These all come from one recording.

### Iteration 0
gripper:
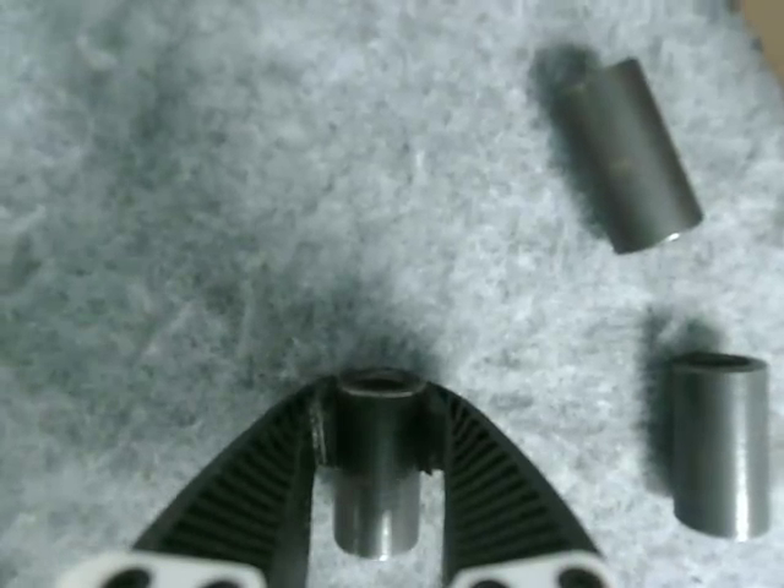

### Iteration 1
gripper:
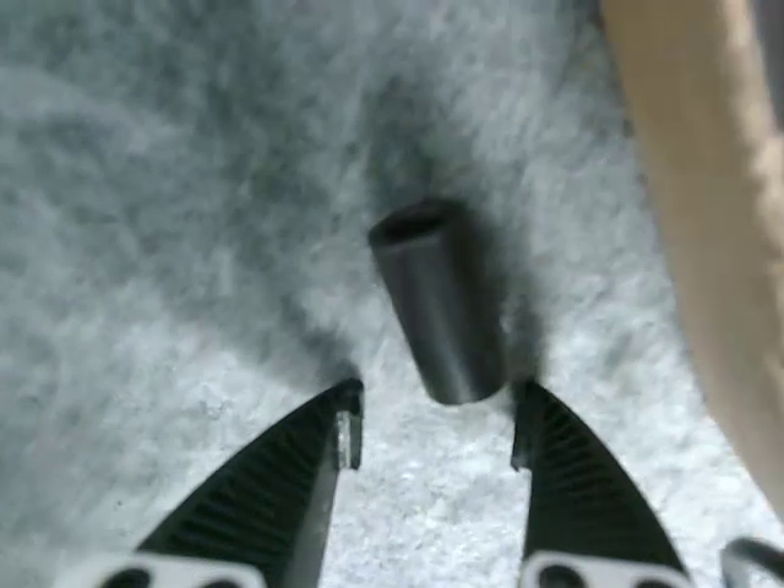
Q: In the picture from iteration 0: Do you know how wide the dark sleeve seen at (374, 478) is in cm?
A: 1.8
